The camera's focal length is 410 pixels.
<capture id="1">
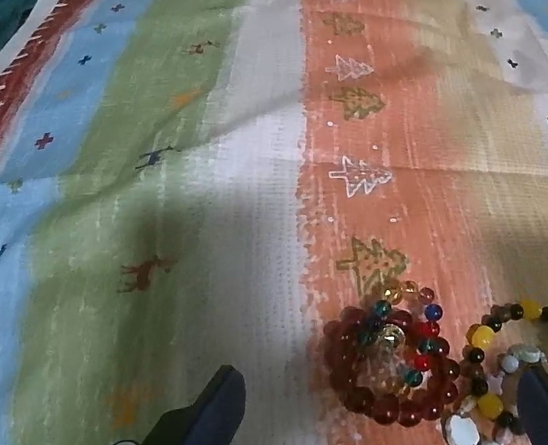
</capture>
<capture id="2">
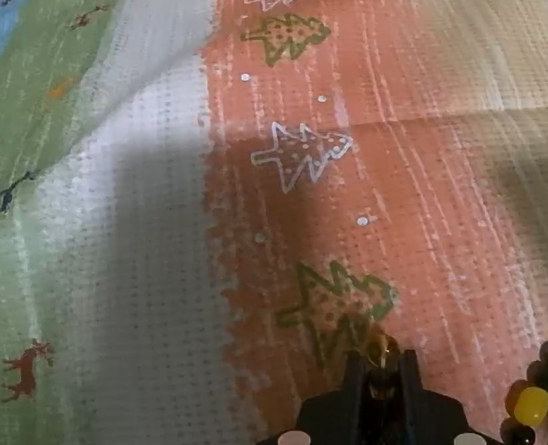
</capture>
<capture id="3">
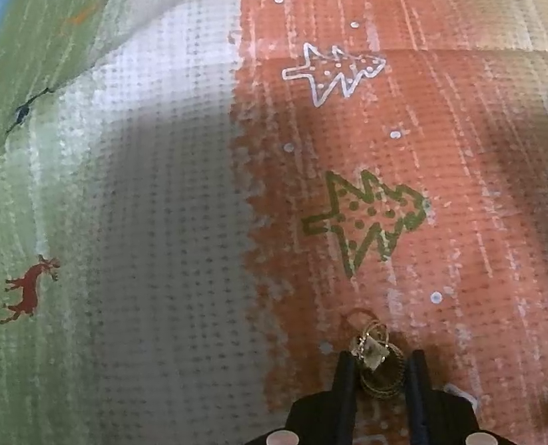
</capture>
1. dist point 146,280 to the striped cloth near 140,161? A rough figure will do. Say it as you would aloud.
Five centimetres
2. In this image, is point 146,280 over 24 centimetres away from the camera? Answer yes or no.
No
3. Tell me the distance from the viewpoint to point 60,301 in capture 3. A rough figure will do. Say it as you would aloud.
Fourteen centimetres
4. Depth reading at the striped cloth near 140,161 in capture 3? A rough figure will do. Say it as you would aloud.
Sixteen centimetres
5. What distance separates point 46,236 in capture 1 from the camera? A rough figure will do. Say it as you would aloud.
Twenty-six centimetres
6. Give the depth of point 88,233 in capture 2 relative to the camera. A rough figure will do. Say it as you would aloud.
Seventeen centimetres
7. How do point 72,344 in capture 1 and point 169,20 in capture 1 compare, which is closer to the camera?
Point 72,344 in capture 1
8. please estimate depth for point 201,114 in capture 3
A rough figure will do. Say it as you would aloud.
Sixteen centimetres
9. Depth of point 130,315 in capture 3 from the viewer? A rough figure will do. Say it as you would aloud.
Fourteen centimetres
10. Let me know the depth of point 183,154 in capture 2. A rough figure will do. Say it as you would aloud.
Eighteen centimetres
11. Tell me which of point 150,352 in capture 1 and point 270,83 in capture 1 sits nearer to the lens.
Point 150,352 in capture 1
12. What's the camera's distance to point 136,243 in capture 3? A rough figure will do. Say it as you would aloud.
Fifteen centimetres
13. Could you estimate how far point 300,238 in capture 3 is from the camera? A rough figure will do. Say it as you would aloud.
Fourteen centimetres
